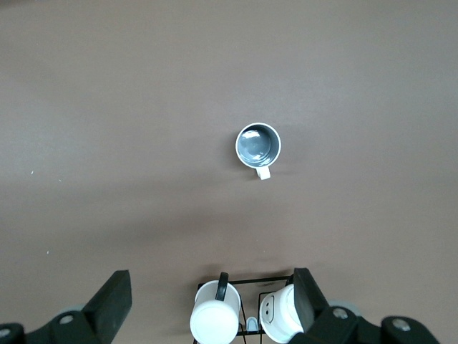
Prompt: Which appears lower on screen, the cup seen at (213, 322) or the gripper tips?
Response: the cup seen at (213, 322)

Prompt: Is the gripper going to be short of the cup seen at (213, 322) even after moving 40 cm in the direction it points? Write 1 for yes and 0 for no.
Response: 0

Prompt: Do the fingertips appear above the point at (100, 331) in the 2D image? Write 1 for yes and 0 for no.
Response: 1

